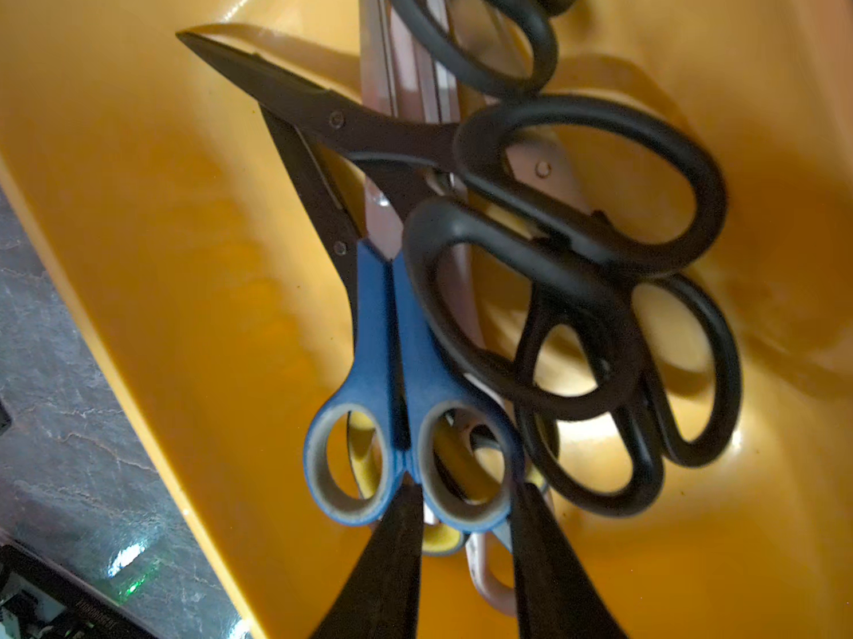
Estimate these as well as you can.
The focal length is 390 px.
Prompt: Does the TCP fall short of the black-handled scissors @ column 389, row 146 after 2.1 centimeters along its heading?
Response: Yes

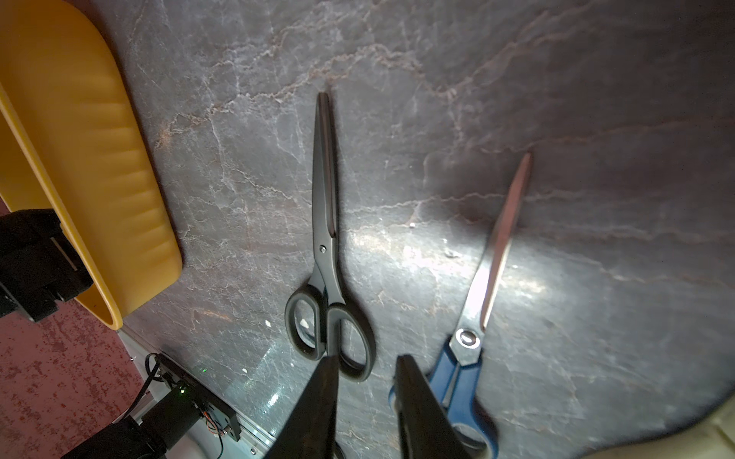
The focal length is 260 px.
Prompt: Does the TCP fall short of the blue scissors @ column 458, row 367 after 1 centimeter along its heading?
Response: Yes

